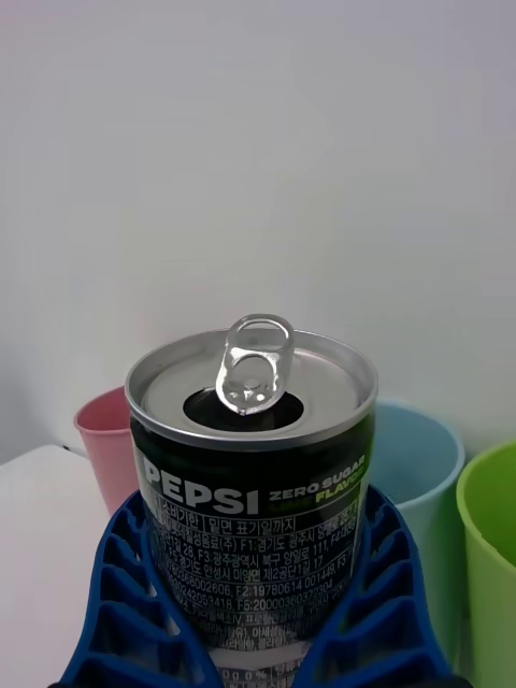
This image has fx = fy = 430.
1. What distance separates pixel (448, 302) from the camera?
34.4 centimetres.
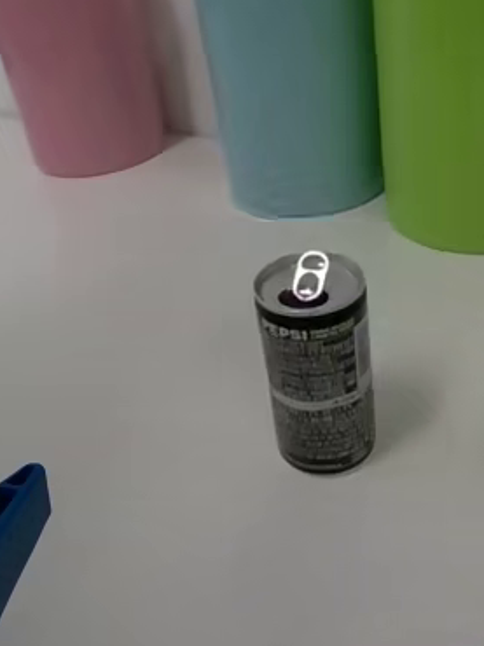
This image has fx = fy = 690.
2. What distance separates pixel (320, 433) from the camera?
33.4 centimetres.
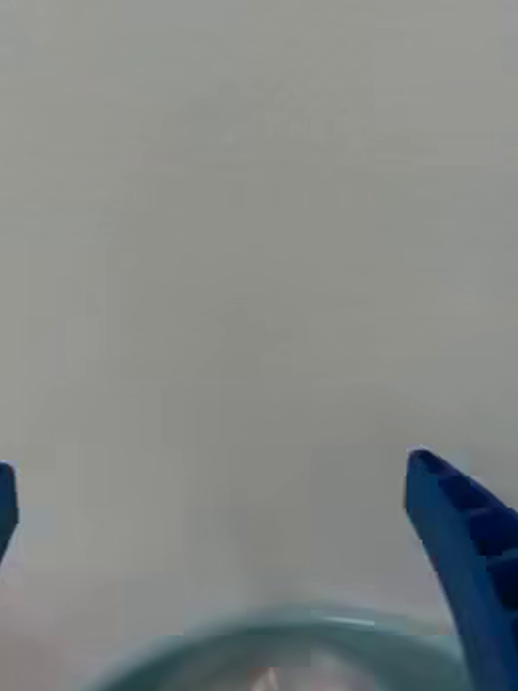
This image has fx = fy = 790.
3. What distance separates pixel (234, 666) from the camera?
23.8 centimetres.
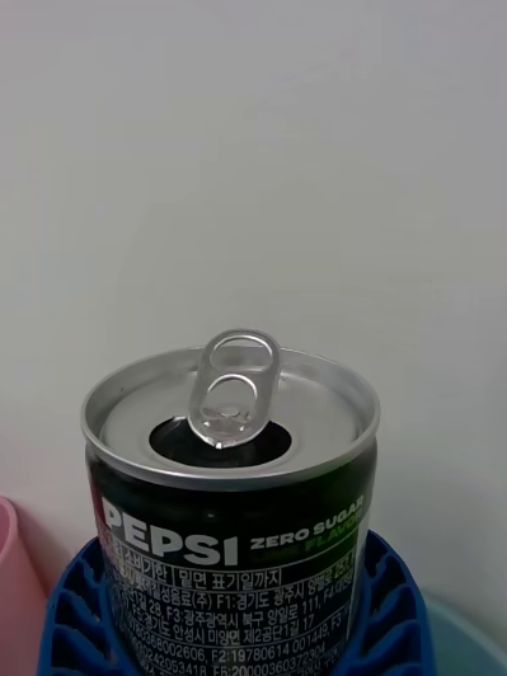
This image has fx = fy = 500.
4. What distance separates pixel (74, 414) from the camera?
28.6 centimetres.
